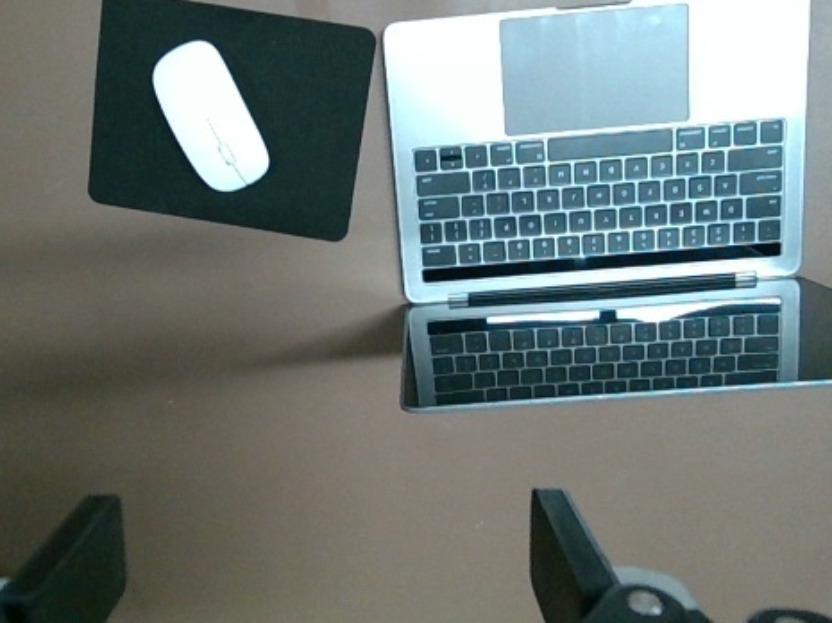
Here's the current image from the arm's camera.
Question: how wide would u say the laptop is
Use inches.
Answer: Approximately 11.9 inches

